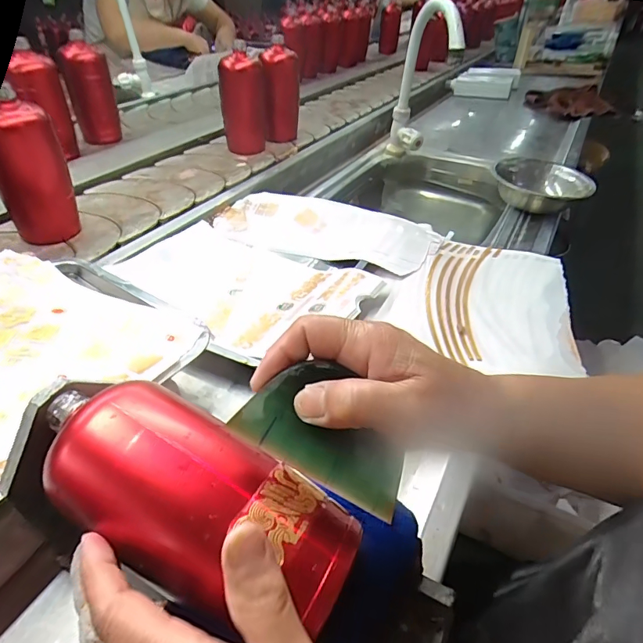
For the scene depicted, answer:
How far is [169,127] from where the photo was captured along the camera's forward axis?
1.098m

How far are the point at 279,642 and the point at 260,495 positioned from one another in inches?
2.60

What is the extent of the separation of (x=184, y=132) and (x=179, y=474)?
3.439 ft

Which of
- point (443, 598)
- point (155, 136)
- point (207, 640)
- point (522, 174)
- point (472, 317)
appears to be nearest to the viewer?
point (207, 640)

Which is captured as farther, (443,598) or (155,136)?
(155,136)

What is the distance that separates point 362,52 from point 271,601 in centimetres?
200.3

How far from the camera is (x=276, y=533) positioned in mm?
206

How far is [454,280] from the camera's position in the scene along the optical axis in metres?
0.566

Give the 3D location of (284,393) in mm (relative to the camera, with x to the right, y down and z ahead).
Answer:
(-19, 36, 220)

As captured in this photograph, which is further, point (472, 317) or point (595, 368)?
point (595, 368)

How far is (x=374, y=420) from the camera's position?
20.0 centimetres

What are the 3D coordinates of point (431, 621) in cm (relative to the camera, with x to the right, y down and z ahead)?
(6.7, 18.2, 26.6)

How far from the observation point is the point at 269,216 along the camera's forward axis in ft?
2.362

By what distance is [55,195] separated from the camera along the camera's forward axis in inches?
23.17

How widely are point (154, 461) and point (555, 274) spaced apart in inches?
21.44

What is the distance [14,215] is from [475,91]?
1456mm

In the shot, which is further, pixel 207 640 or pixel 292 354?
pixel 292 354

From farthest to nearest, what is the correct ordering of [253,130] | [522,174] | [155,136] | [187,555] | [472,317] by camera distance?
[155,136] → [253,130] → [522,174] → [472,317] → [187,555]

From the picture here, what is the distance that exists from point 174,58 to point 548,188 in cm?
142.9

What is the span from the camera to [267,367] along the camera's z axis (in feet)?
0.732

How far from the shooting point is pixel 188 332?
0.408 metres

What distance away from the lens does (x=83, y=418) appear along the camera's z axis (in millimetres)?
245

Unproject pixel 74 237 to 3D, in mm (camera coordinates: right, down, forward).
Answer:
(-349, -119, 620)
